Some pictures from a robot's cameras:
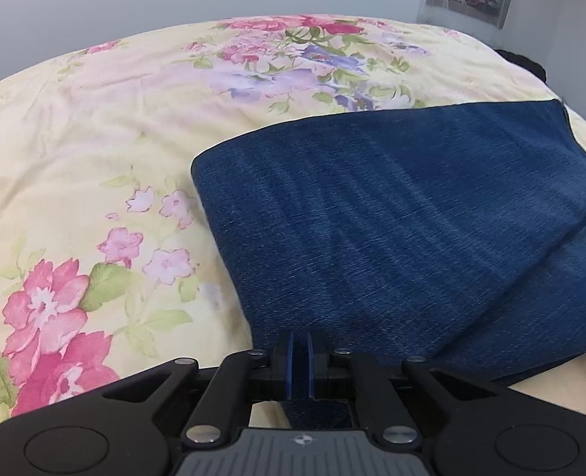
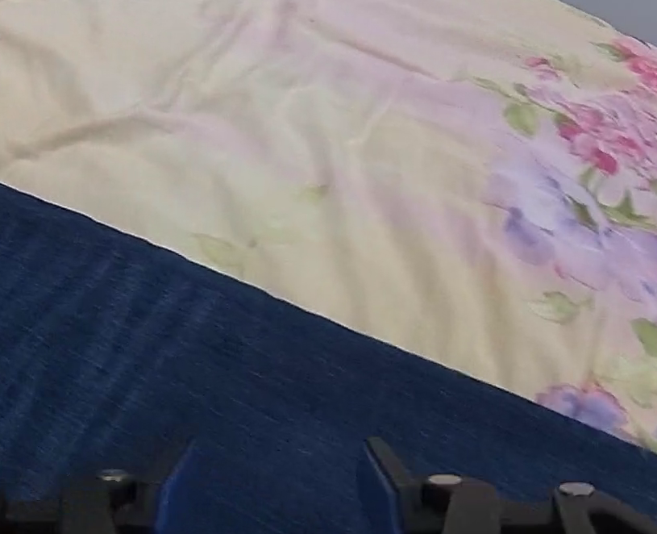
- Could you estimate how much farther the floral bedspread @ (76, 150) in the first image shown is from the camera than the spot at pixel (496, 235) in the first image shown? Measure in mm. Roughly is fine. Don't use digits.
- sixty-five millimetres
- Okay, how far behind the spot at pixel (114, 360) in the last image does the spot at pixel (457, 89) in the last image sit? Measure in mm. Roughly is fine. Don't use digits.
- one hundred sixty-three millimetres
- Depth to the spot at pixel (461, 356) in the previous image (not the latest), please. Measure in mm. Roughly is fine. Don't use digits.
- one hundred fifty-one millimetres
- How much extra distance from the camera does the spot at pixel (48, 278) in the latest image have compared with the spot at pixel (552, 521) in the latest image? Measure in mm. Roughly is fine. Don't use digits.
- one hundred fifty-nine millimetres
